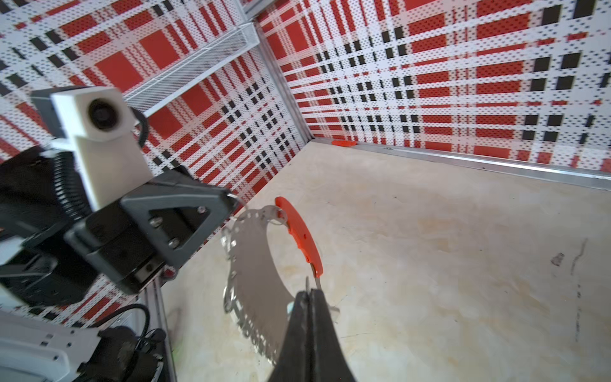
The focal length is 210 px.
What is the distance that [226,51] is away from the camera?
63.9 cm

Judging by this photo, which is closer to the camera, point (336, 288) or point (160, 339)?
point (336, 288)

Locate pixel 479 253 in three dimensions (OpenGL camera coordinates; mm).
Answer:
(282, -103, -354)

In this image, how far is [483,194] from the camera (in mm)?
420

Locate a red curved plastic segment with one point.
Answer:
[299, 234]

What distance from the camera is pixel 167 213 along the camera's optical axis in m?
0.168

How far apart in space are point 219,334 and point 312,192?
1.309 ft

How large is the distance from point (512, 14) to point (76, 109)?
0.545 m

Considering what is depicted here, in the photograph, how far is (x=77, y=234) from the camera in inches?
5.67

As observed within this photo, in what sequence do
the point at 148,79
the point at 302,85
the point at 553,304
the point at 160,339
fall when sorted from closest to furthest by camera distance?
the point at 553,304
the point at 160,339
the point at 148,79
the point at 302,85

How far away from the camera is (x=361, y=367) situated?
0.320m

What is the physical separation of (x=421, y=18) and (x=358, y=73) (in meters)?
0.195

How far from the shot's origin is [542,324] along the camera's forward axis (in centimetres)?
27.0

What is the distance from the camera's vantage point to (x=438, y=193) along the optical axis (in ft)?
1.519

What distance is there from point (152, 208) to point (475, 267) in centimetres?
43.9

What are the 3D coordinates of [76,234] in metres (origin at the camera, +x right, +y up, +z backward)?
(-0.157, -0.030, -0.144)

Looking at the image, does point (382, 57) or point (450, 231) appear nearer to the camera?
point (450, 231)

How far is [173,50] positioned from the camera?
2.016 ft
